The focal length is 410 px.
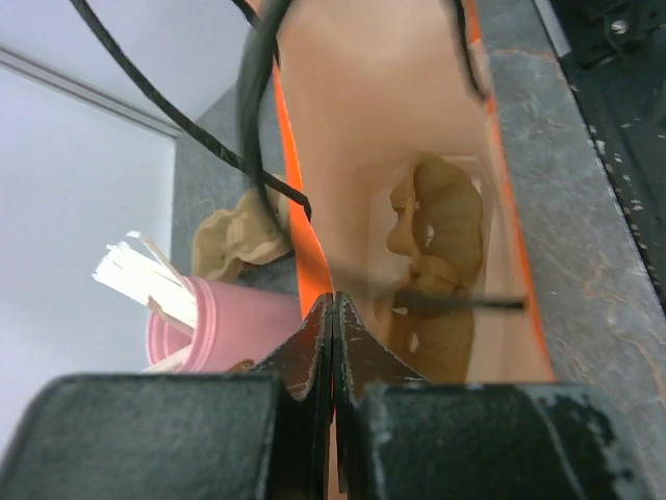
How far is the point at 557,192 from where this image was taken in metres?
0.345

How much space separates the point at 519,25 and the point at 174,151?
754mm

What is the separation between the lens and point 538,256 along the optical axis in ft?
1.126

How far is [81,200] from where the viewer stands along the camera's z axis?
2.416ft

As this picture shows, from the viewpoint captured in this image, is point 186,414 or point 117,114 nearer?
point 186,414

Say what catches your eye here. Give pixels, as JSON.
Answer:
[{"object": "brown pulp cup carrier", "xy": [442, 230]}]

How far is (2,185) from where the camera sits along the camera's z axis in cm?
65.2

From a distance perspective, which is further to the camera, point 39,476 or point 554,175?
point 554,175

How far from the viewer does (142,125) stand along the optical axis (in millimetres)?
879

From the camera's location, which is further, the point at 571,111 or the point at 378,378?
the point at 571,111

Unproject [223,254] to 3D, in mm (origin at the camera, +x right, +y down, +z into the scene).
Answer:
(-176, 5, 622)

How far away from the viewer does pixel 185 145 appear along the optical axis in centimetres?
86.0

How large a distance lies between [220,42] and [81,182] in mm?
362

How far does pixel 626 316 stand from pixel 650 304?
1.7cm

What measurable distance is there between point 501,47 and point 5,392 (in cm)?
77.3

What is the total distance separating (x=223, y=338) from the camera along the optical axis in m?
0.410

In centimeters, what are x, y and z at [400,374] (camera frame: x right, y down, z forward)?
(1.2, 2.4, 8.0)

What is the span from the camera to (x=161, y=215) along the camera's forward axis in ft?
2.774
